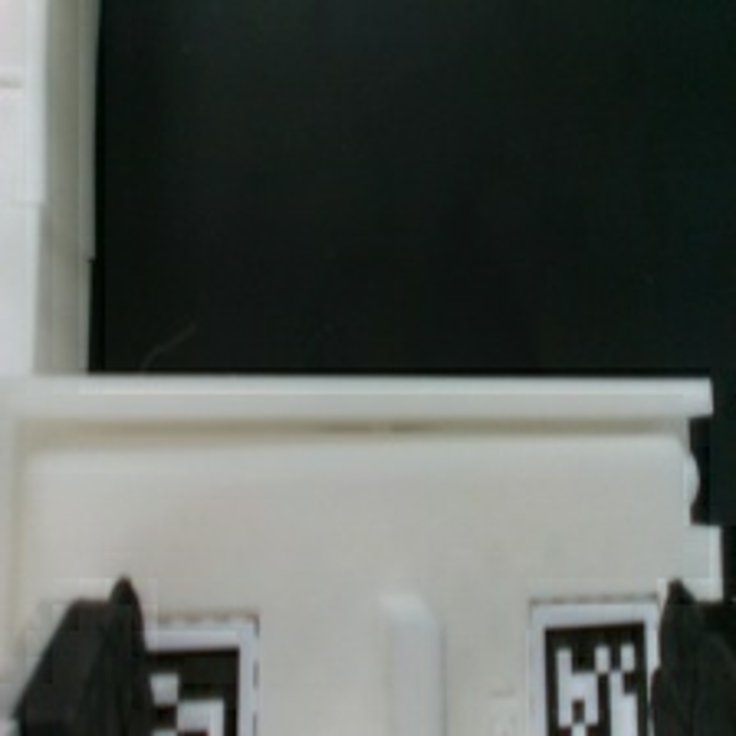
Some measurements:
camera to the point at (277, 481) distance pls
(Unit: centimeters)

about 9.2 cm

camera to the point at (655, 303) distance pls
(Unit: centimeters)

about 16.6 cm

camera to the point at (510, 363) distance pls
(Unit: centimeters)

about 15.8 cm

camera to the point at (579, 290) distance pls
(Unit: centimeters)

about 16.3 cm

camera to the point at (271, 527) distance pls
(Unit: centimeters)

about 9.1 cm

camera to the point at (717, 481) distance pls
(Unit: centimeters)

about 16.5 cm

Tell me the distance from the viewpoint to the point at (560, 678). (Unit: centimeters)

about 9.4 cm

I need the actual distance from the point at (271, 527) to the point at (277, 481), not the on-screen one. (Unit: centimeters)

about 0.5 cm

